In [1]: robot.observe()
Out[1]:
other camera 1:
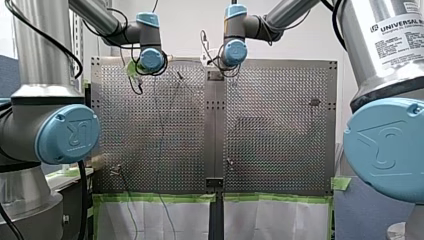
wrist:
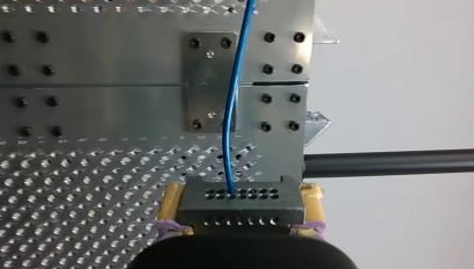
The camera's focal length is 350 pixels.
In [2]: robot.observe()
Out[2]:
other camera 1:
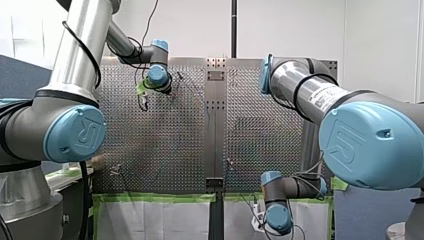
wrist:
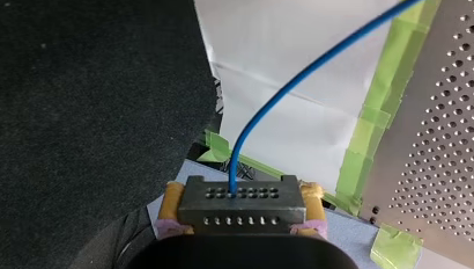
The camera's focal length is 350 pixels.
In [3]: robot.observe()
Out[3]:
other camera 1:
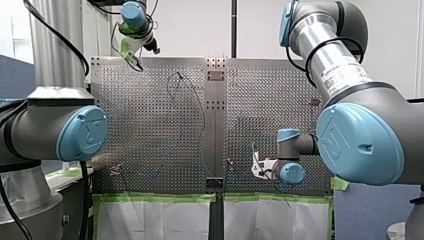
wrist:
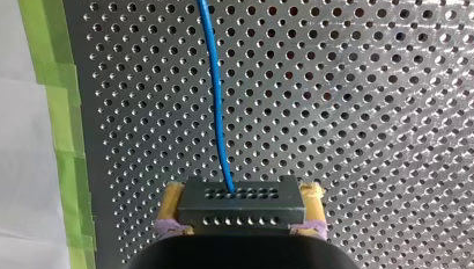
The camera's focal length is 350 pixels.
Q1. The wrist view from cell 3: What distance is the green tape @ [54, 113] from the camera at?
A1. Estimated at 41.2cm.

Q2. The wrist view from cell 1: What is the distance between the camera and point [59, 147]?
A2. Around 35.8cm.

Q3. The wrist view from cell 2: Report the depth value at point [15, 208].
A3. That's 43.0cm.

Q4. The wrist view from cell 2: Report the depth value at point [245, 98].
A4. I'd estimate 63.8cm.

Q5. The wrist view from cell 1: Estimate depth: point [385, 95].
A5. It's about 40.7cm away.

